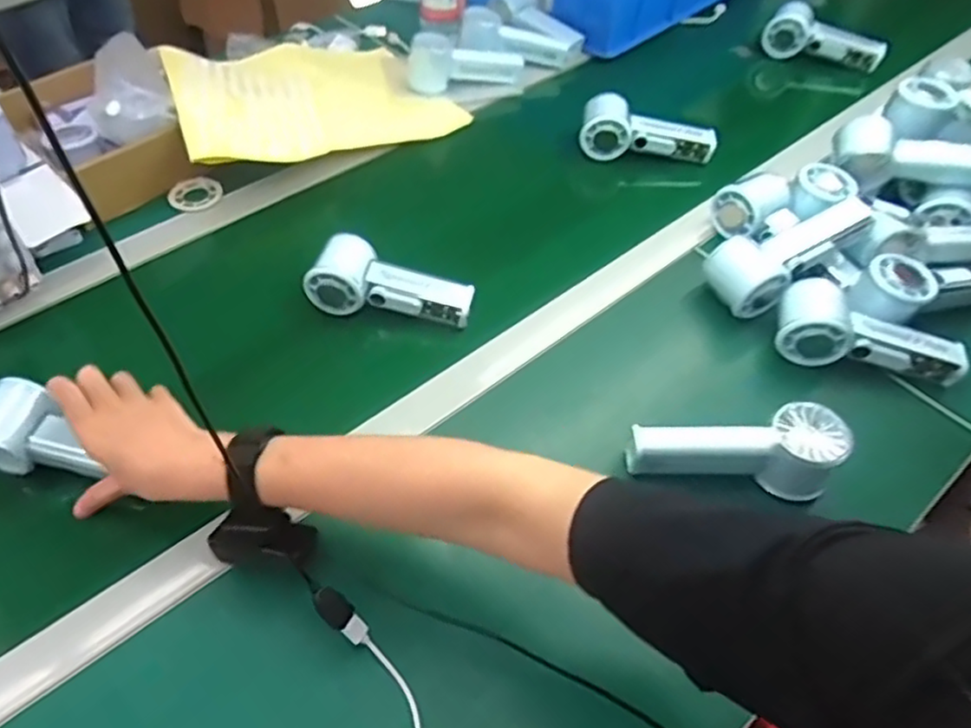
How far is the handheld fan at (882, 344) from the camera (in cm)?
58.9
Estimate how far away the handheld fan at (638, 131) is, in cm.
78.5
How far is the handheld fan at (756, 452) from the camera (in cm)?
51.2
